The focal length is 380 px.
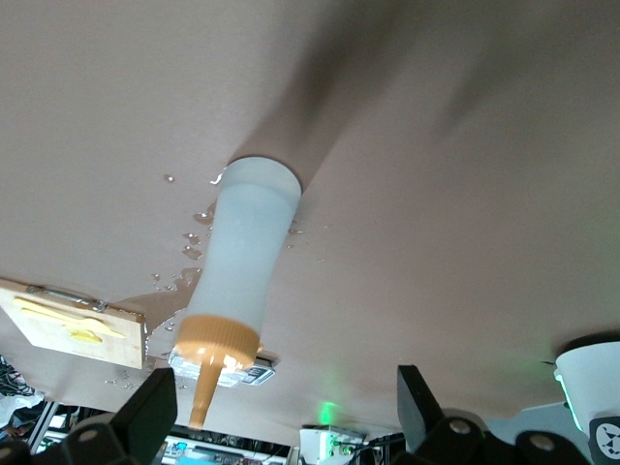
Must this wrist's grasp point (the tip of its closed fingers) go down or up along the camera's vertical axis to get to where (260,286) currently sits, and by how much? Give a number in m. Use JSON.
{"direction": "up", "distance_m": 0.023}

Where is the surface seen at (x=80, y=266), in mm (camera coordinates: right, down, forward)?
(-324, 46, 521)

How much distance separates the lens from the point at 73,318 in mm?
632

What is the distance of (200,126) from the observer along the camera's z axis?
11.55 inches

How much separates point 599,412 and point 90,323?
765mm

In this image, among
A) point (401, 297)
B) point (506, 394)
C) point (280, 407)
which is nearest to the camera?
point (401, 297)

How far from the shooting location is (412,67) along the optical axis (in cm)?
23.2

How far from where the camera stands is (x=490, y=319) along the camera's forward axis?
49.3cm

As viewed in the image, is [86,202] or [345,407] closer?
[86,202]

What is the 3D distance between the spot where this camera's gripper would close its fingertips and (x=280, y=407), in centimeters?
107.0

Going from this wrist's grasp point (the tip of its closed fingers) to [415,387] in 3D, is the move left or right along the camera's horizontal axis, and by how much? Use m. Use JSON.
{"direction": "right", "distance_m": 0.046}

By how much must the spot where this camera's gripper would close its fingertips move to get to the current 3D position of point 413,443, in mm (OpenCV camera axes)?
(45, 10, -39)

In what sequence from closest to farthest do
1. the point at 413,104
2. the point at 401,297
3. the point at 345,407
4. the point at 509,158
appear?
the point at 413,104
the point at 509,158
the point at 401,297
the point at 345,407

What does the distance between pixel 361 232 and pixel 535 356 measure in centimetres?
40.5

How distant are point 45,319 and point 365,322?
560 millimetres

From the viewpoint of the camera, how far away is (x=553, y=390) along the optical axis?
0.694 m

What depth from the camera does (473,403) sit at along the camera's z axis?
2.704 feet

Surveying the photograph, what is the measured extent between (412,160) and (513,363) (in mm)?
488

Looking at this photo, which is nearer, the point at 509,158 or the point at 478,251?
the point at 509,158

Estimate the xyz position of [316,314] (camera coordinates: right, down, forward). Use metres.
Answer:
(0.006, 0.117, 0.548)

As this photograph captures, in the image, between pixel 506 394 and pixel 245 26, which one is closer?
pixel 245 26

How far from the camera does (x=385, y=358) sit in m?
0.667

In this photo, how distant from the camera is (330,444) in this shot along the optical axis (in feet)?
4.084

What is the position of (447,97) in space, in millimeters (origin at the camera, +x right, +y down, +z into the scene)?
(89, -90, 245)

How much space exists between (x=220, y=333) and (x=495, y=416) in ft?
2.996

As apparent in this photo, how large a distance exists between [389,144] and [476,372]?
54.4cm

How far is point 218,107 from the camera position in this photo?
10.84 inches
